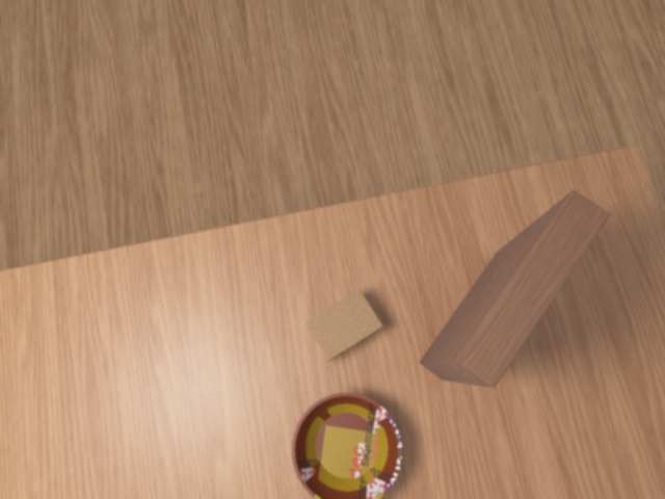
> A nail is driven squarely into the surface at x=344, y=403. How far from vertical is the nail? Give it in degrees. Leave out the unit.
58
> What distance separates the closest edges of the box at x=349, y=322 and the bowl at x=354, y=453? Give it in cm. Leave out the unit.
3.3
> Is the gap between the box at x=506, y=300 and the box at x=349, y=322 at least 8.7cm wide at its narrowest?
no
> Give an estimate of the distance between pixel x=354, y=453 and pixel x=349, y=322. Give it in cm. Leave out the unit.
13.2
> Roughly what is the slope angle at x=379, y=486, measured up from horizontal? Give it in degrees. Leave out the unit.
65
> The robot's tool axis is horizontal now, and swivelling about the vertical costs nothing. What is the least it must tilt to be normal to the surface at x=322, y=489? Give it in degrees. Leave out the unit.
28
